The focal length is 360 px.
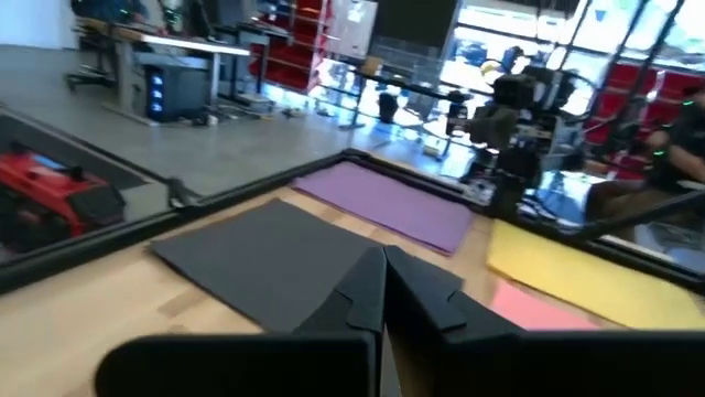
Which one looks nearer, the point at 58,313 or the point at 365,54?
the point at 58,313

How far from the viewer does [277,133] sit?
3618mm

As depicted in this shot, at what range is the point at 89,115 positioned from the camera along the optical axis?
2914 mm

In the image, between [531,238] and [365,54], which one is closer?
[531,238]

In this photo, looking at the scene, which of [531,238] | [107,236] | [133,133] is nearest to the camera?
[107,236]

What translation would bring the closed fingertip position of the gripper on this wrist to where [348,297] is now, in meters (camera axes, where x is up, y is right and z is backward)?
(0.000, -0.011, 0.038)

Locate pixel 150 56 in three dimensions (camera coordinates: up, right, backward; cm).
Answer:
(117.4, -164.7, -284.5)

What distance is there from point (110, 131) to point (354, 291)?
3226 mm

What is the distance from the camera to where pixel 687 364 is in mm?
36

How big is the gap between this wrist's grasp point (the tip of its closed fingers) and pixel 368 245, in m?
0.391

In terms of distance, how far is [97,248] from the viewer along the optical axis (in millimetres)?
357

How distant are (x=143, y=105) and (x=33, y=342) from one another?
131.64 inches

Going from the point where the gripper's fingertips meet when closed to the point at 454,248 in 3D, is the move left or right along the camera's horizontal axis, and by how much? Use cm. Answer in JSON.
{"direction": "right", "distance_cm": 14.2}

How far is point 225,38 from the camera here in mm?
3471

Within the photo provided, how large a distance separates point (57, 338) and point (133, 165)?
2316mm

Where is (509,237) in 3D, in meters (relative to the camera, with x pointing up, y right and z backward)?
(-0.062, 0.276, -0.638)

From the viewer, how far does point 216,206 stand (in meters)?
0.487

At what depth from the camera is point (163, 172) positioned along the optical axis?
2231 mm

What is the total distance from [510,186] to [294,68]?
3979mm

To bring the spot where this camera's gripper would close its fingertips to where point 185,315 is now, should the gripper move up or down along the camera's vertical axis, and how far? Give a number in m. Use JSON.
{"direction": "down", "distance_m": 0.081}

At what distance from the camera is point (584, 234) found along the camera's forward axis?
0.669 m

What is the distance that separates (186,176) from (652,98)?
3.601 metres

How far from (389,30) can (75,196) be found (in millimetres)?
3445

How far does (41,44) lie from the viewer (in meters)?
3.878

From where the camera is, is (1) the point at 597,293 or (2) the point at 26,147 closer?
(1) the point at 597,293

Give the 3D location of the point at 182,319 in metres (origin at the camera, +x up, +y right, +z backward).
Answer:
(-0.102, -0.152, -0.311)

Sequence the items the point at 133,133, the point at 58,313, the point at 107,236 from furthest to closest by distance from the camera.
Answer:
the point at 133,133 → the point at 107,236 → the point at 58,313
